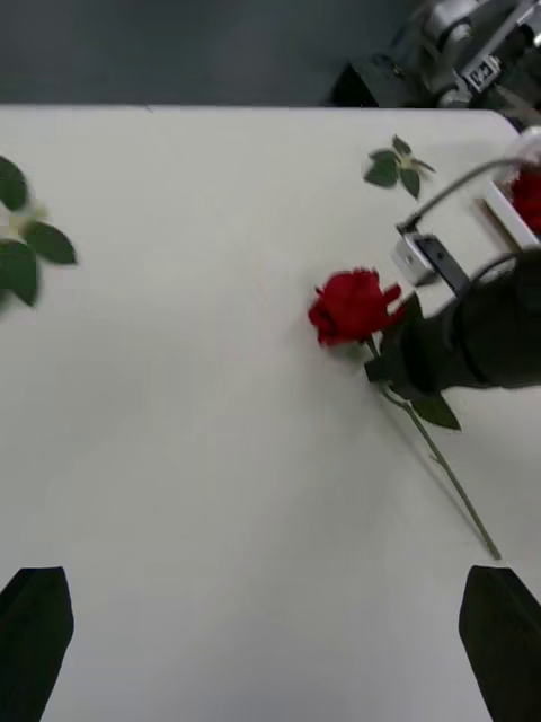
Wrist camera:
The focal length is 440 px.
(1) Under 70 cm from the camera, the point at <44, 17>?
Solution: no
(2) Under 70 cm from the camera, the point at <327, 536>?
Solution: yes
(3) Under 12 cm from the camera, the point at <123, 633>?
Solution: no
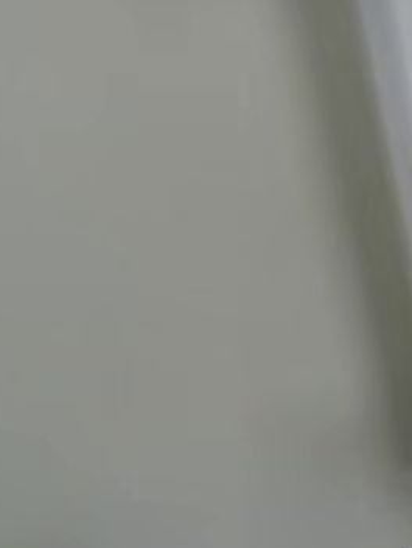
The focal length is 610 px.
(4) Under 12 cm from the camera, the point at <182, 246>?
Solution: no
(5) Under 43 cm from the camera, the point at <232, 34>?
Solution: yes
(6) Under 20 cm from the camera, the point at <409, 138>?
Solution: no
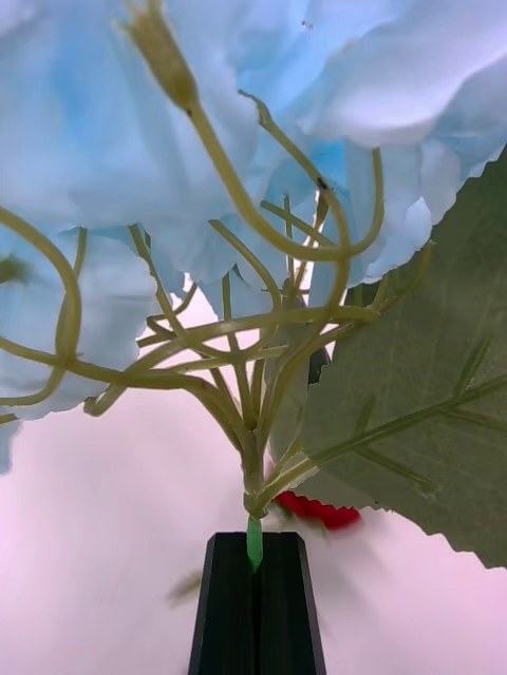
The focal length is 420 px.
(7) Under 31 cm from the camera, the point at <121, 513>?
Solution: no
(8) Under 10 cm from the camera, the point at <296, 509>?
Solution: no
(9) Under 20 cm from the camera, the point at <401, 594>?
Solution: no
